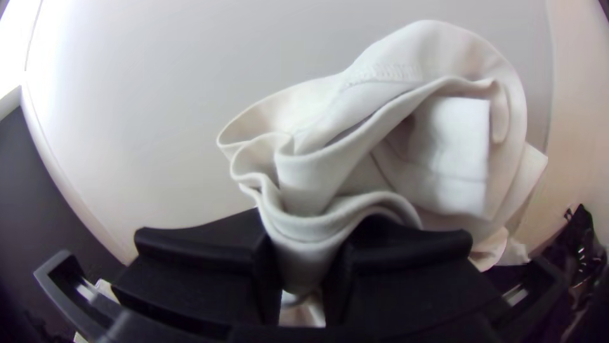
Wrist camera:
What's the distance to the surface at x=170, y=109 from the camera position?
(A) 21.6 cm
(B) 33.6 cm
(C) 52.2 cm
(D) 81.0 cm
B

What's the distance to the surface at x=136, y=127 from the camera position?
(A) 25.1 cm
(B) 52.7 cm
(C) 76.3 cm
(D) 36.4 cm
D

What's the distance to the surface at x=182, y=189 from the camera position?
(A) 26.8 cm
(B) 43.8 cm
B

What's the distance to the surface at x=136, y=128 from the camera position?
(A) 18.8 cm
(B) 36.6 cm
B

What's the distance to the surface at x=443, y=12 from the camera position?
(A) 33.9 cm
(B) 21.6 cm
B

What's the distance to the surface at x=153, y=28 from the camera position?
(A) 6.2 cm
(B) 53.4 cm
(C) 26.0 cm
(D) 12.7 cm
C

